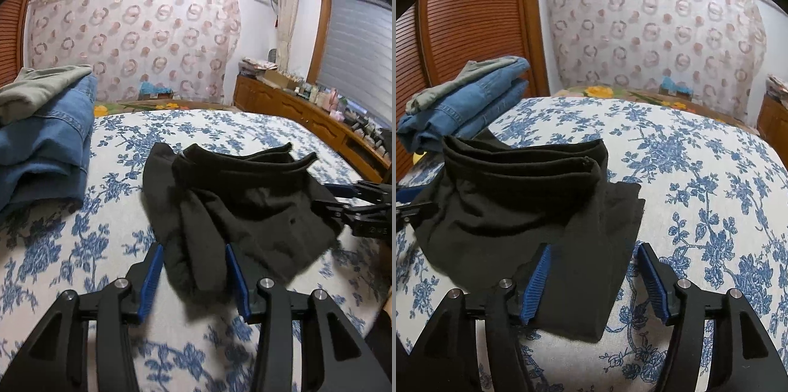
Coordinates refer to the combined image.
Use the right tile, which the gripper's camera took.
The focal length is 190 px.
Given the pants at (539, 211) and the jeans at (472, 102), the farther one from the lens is the jeans.
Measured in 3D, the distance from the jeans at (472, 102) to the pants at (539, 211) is 10 inches.
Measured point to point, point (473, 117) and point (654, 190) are 12 inches apart.
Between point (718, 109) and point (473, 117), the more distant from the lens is point (718, 109).
